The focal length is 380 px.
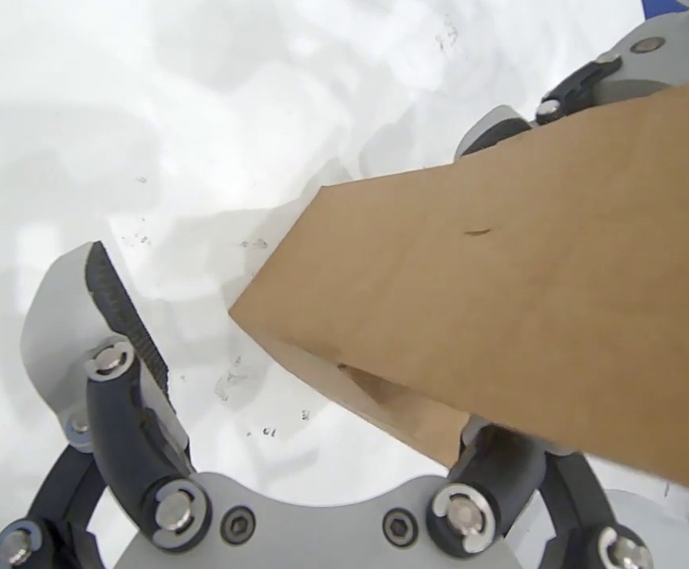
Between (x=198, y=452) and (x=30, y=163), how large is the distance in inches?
5.22

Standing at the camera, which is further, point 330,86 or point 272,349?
point 330,86

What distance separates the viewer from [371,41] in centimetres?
20.2

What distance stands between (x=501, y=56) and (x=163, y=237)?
275 millimetres

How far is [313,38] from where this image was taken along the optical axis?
0.18 m

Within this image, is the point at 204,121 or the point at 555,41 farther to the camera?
the point at 555,41

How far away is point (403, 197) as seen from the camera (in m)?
0.14

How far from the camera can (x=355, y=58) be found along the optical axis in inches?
7.75

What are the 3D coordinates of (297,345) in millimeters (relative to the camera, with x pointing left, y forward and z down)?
(16, 126, 20)

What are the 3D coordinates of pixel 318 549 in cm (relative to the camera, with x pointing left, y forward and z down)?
(0.4, 5.9, 4.0)

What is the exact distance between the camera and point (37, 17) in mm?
113

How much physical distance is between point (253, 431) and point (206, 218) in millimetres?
102

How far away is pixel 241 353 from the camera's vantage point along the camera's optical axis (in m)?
0.17

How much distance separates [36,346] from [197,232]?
0.300ft

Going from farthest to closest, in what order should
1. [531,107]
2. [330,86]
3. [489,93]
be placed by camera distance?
[531,107], [489,93], [330,86]

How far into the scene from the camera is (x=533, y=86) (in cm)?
30.7

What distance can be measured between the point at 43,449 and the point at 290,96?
0.18 meters

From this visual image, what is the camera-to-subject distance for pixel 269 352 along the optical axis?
176 mm

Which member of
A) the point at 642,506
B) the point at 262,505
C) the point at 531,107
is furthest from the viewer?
the point at 642,506

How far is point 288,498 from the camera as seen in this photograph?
0.655ft

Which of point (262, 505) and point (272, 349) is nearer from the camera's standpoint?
point (262, 505)

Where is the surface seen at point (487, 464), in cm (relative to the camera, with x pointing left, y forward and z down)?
(-2.6, 7.2, 3.3)

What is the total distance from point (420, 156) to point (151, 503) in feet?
0.73
